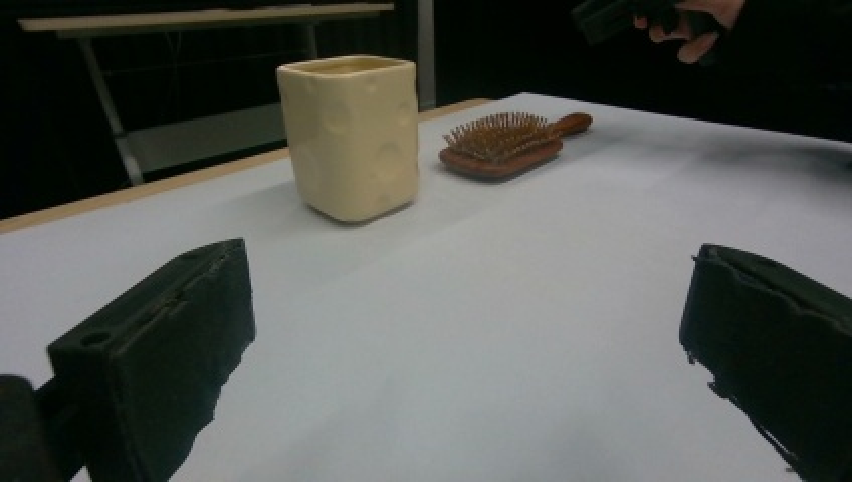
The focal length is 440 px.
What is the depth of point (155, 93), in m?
1.519
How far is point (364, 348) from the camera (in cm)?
22.2
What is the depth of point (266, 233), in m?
0.332
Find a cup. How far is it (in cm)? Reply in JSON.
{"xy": [352, 137], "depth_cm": 29.9}
